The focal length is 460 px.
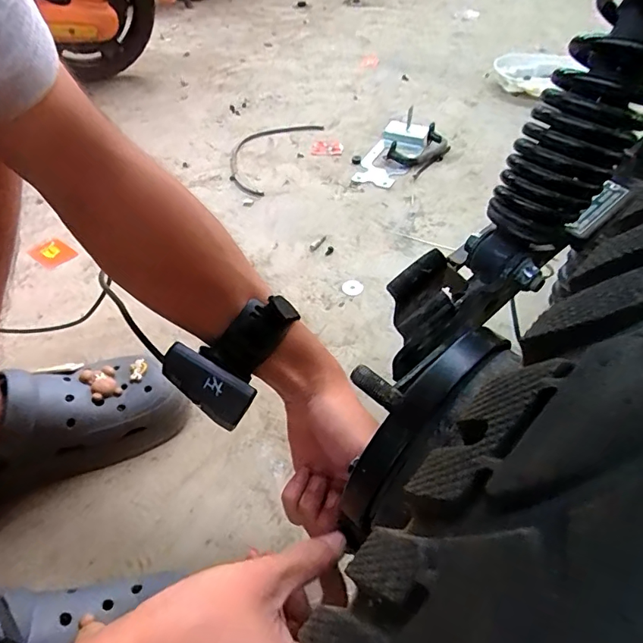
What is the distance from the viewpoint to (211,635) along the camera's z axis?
8.92 inches

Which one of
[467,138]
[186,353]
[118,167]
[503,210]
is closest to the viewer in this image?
[503,210]

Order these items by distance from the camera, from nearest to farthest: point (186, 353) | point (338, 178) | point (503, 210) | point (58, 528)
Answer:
point (503, 210), point (186, 353), point (58, 528), point (338, 178)

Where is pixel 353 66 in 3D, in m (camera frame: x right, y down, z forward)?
(0.094, -0.746, 1.343)

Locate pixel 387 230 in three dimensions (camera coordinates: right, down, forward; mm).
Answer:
(113, -155, 779)

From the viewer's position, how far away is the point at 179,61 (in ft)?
4.608

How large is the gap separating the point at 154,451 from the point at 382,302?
34.8cm

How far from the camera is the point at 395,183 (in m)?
0.885

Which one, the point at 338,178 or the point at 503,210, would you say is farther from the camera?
the point at 338,178

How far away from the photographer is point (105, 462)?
0.460 meters

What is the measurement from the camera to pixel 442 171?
92.4cm

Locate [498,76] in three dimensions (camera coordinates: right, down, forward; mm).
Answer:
(467, -648, 1212)

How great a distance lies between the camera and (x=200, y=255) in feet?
1.067

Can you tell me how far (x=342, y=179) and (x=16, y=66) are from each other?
0.706 m

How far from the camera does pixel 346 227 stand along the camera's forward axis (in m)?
0.784

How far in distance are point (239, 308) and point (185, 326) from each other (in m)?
0.048

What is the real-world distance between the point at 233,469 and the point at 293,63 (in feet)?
4.219

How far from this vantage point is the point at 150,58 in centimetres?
143.3

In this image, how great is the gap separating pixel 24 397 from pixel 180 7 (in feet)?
6.339

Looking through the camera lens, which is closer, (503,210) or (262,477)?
(503,210)

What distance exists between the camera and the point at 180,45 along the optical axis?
151.4cm

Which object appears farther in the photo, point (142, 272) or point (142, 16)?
point (142, 16)

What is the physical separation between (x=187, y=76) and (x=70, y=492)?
123.2 centimetres
